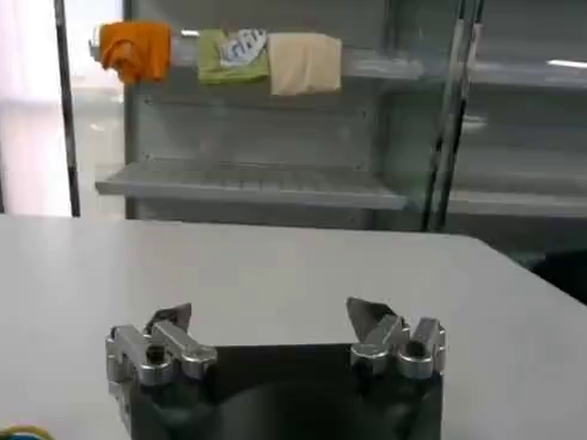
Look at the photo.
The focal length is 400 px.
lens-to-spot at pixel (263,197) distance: 1136 millimeters
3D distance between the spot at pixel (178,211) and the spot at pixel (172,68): 579 millimeters
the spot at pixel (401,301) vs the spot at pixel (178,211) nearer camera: the spot at pixel (401,301)
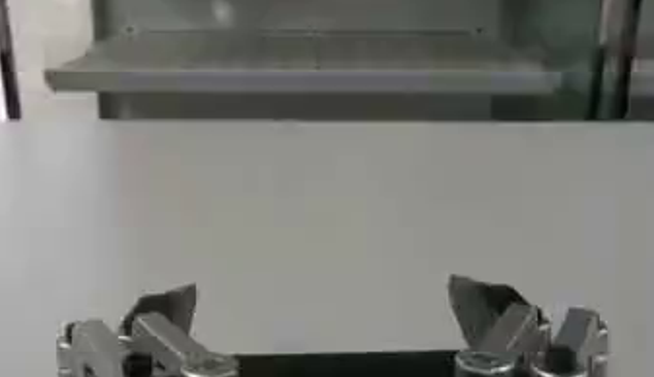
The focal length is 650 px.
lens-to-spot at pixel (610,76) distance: 1015 millimeters
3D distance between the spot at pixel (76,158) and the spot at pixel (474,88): 786 millimeters
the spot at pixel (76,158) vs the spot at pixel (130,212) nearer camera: the spot at pixel (130,212)
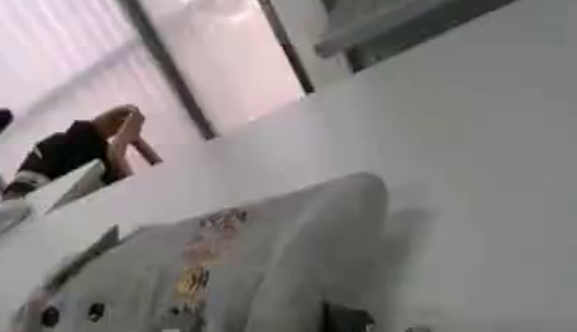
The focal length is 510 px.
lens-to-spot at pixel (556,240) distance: 222 millimeters
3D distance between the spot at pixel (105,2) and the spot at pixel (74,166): 609 millimeters
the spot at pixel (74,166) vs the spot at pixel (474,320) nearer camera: the spot at pixel (474,320)
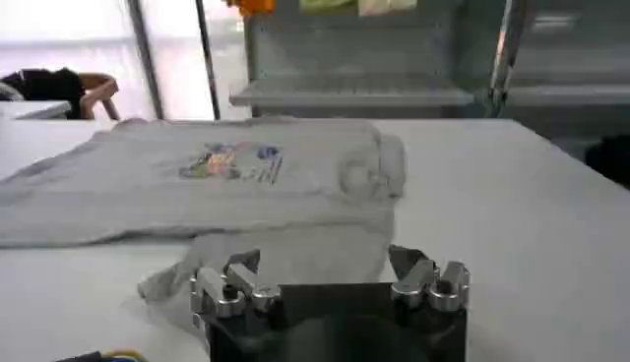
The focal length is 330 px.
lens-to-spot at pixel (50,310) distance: 257 millimeters
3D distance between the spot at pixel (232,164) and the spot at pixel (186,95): 1626 millimeters
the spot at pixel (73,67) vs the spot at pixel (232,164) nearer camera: the spot at pixel (232,164)
